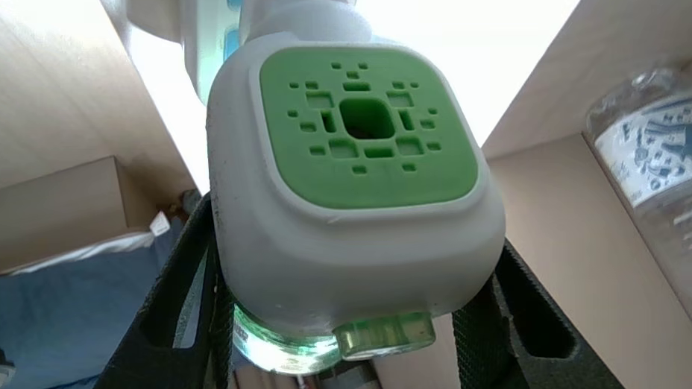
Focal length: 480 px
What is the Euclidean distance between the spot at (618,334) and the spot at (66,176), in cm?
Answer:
158.2 cm.
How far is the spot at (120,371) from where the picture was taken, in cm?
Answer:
7.4 cm.
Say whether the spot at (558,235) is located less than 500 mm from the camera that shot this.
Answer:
Yes.
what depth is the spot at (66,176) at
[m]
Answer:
1.483 m.
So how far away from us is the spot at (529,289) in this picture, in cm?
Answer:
9.8 cm.
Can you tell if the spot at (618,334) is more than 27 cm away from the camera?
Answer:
Yes.
